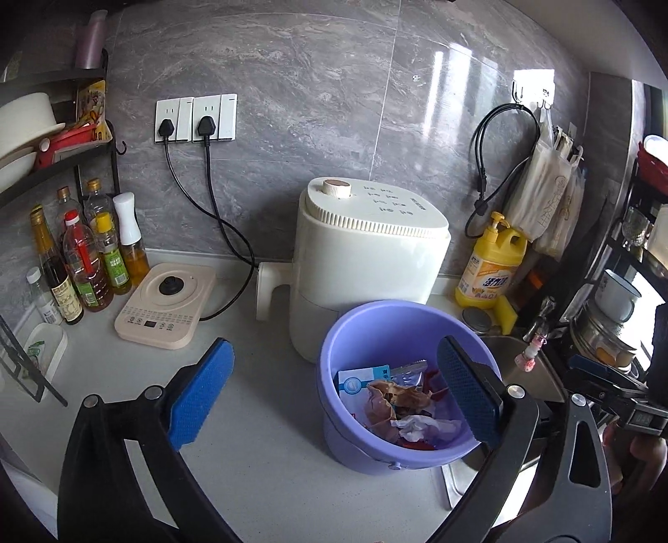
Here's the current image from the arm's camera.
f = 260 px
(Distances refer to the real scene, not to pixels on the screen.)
Operator: How long would a straight line from point x=214, y=201 to point x=362, y=288 be? No need to be exact.
Robot: approximately 35 centimetres
Operator: what is distance of point x=386, y=229 to the camera
No need to be exact.
Robot: approximately 27 centimetres
Operator: Check if point x=214, y=201 is closer to camera than point x=335, y=399.
Robot: no
Operator: Which of the two, point x=261, y=166 or point x=362, y=288, is further from the camera?
Robot: point x=261, y=166
